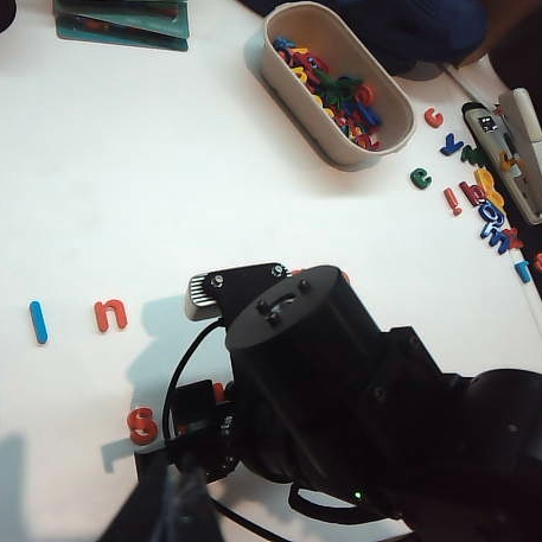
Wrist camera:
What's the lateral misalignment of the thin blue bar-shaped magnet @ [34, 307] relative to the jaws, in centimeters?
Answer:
13.5 cm to the left
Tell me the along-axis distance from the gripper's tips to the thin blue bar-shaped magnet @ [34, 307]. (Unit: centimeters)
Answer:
roughly 26.6 cm
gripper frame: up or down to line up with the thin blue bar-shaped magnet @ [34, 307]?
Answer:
down
